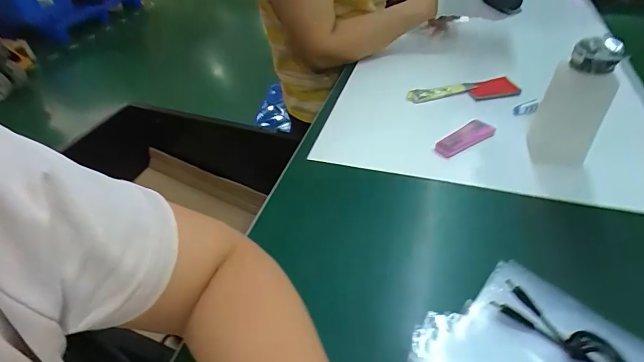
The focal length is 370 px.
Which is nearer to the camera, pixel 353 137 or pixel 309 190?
pixel 309 190

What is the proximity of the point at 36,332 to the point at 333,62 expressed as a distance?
605 mm

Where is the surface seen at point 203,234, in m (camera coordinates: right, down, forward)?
(-0.084, 0.038, 0.262)

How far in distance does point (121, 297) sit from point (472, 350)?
0.802 ft

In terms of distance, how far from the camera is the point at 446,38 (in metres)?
0.713

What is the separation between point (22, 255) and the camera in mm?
161

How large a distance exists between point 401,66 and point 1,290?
0.688 meters

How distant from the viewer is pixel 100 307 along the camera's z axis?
19.2cm

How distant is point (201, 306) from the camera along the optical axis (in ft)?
0.827

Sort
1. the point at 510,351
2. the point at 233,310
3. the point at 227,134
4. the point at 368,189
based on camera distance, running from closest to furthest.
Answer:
1. the point at 233,310
2. the point at 510,351
3. the point at 368,189
4. the point at 227,134

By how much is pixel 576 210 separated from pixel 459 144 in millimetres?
141

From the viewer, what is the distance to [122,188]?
9.06 inches

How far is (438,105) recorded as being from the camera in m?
0.558

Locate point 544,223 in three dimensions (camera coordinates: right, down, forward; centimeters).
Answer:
(24.8, 4.7, 41.2)

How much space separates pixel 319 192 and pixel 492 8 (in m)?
0.481

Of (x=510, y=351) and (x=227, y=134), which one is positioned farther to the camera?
(x=227, y=134)

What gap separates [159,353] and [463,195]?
377 millimetres

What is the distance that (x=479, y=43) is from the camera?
0.756 meters

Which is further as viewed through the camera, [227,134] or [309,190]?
[227,134]

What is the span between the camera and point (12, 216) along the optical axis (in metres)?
0.158

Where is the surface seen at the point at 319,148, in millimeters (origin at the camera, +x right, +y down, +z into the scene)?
(-5, -58, 669)

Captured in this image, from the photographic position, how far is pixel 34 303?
0.166 m

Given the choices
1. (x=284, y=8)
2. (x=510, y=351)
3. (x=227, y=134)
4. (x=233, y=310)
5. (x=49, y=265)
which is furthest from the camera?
(x=227, y=134)
